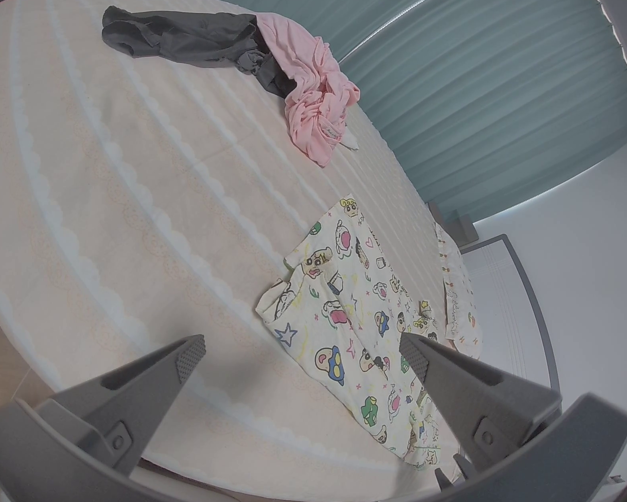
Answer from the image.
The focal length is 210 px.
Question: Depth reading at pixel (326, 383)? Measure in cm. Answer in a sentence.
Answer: Looking through the camera, pixel (326, 383) is about 22.2 cm away.

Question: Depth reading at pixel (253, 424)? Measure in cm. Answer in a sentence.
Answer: Looking through the camera, pixel (253, 424) is about 15.5 cm away.

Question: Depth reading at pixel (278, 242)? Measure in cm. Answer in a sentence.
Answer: Looking through the camera, pixel (278, 242) is about 25.5 cm away.

